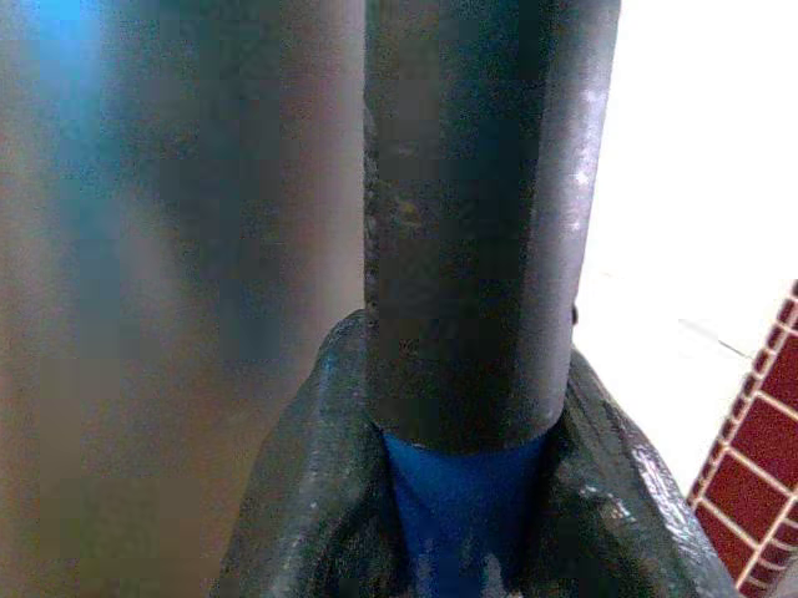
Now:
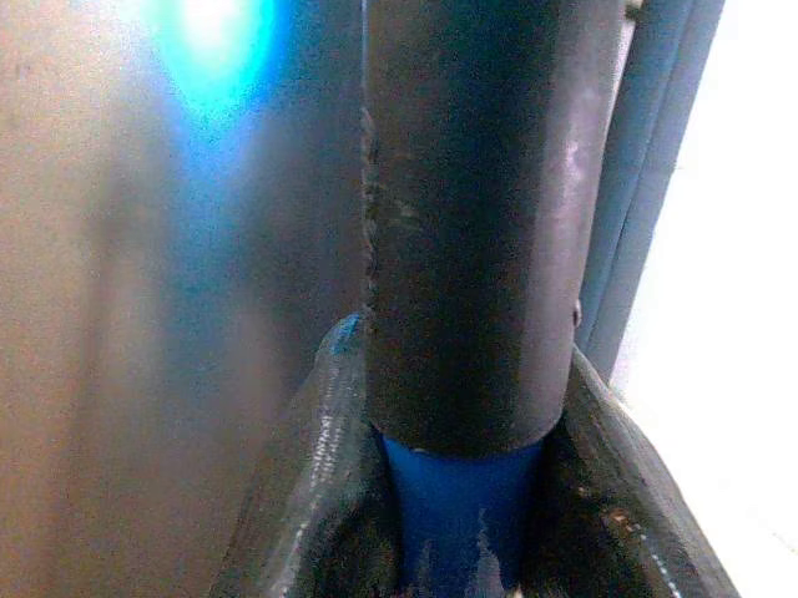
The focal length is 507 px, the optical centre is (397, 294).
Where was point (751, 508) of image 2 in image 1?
[636, 305]
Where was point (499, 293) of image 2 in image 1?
on the gripper
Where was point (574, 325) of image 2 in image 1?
on the gripper
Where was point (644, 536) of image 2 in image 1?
on the gripper
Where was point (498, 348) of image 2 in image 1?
on the gripper
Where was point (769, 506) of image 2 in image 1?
[648, 298]
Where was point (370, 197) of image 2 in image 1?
on the gripper
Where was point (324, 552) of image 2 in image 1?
on the gripper
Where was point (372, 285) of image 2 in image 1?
on the gripper
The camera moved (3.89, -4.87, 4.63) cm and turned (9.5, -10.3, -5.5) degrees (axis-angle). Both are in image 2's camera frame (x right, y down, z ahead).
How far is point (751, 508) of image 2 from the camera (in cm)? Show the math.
Match in image 1: (636, 305)
Lens distortion: small
Corrected for the turn = (636, 305) rotated by (-9.5, 10.3, 5.5) degrees = (760, 427)
Disparity in y = 427 − 508 = -81 px
Pixels from centre = 427 − 294 = 133 px
Depth = (focal length × move down − pixels from centre × move ahead) / disparity = (507 × (-4.87) − 133 × 4.63) / (-81) = (-2469.09 − 615.79) / (-81) = -3084.88 / (-81) = 38.1 cm
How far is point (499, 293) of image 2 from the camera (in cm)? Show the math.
Match in image 1: it moves with the camera, so can't triangulate
Estimated depth ≈ 5.4 cm
